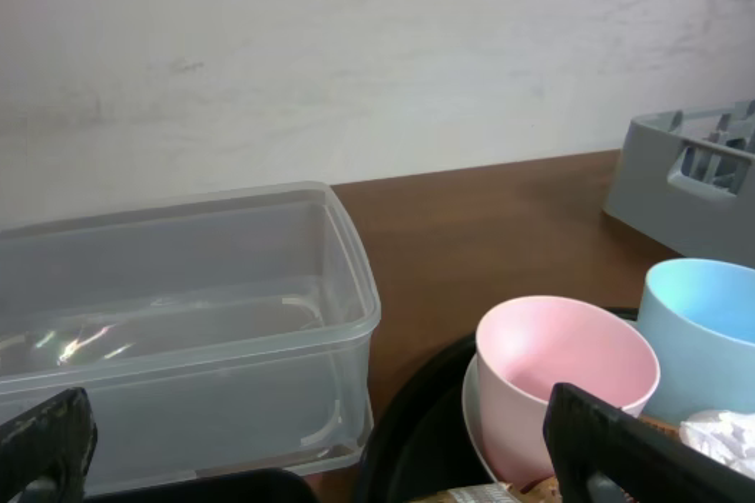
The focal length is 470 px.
- Check whether the pink cup at (x=549, y=338) sits less than 3 inches away from the jaw tips. Reply YES or NO.
- NO
- Left or right of the gripper: the light blue cup at (x=709, y=367)?
- right
- Give the vertical distance between the gripper's pointing direction and the white tissue at (x=734, y=437) in the hand-mounted camera view.
- 3.9 inches down
- What's the remaining forward stroke to the light blue cup at (x=709, y=367)?
- 4.2 inches
- I need to line up with the white tissue at (x=734, y=437). How far sideways?
- 7.4 inches right
